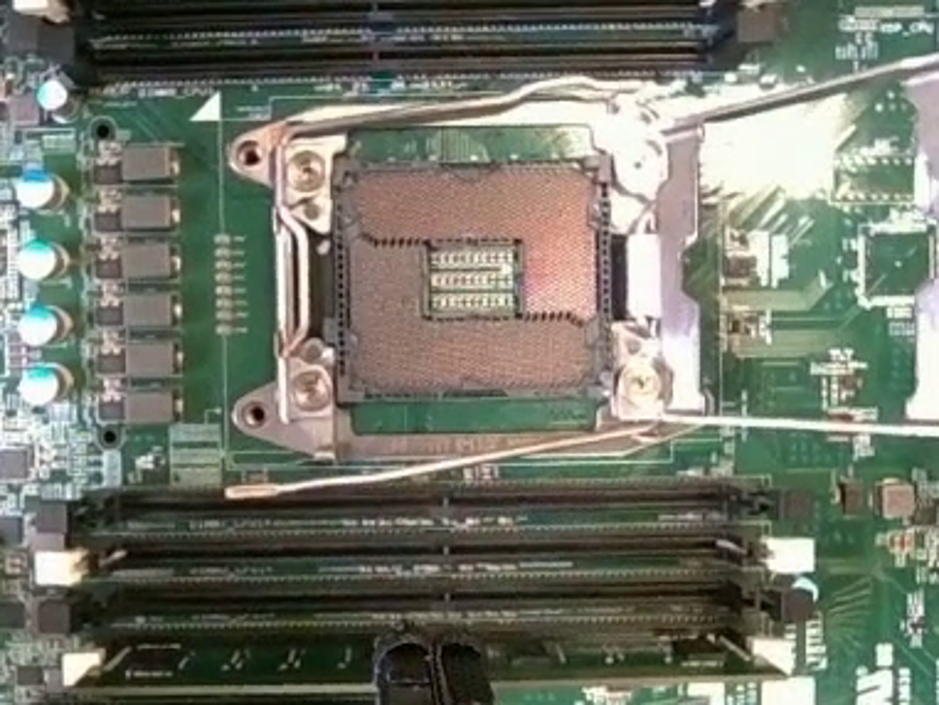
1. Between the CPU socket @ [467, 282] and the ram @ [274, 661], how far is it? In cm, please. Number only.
9.1
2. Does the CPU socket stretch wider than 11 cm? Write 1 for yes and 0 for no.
0
